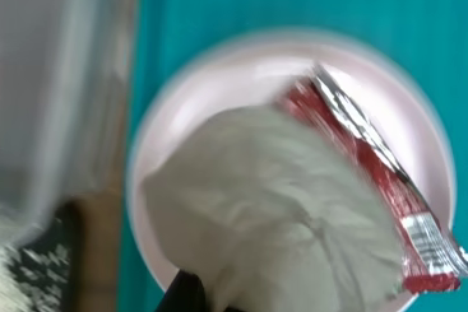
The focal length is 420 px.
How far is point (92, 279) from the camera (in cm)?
27.3
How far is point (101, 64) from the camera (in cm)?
25.4
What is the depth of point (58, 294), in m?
0.272
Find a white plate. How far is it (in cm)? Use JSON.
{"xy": [242, 73], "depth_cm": 24.3}
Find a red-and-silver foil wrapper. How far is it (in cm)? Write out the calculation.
Location: (316, 101)
Endpoints: (297, 81), (449, 289)
Size in pixels = √((449 - 297)² + (289 - 81)²) = 258 px
True size ≈ 14.7 cm
Distance from the camera = focal length × true size / size in pixels = 420 × 14.7 / 258 = 23.9 cm
